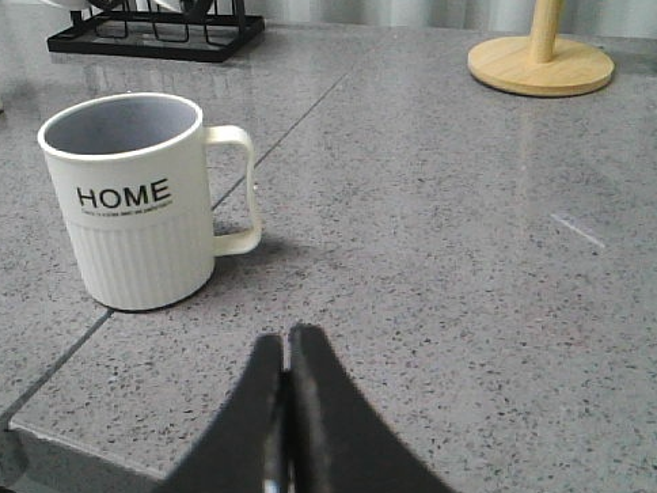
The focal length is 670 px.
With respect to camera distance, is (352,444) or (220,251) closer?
(352,444)

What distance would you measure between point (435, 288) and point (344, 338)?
0.211ft

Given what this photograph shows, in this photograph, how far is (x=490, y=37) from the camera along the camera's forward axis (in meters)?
0.729

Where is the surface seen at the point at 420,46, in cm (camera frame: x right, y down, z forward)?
(9.8, -21.3, 70.9)

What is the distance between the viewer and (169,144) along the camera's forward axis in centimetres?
31.4

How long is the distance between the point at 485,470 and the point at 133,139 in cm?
24.5

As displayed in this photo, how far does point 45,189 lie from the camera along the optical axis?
0.474 metres

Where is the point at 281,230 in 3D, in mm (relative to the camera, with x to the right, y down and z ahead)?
(-30, -10, 423)

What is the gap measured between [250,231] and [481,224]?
145 millimetres

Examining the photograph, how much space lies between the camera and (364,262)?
39.3cm

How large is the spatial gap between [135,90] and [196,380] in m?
0.401

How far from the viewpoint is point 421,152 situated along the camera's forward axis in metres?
0.506

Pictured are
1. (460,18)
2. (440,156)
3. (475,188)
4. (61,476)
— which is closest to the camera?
(61,476)

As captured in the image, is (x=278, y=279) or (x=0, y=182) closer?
(x=278, y=279)

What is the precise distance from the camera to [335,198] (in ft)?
1.487

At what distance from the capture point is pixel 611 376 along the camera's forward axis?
1.043 ft

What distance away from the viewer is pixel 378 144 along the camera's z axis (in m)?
0.519

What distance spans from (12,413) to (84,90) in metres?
0.414

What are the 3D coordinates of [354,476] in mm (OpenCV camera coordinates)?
(3, 24, 73)

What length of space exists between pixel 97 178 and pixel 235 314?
0.336 ft

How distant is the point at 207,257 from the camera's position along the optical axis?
0.369 m

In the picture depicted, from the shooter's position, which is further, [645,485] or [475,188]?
[475,188]

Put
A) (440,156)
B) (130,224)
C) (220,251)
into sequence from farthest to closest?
(440,156) → (220,251) → (130,224)
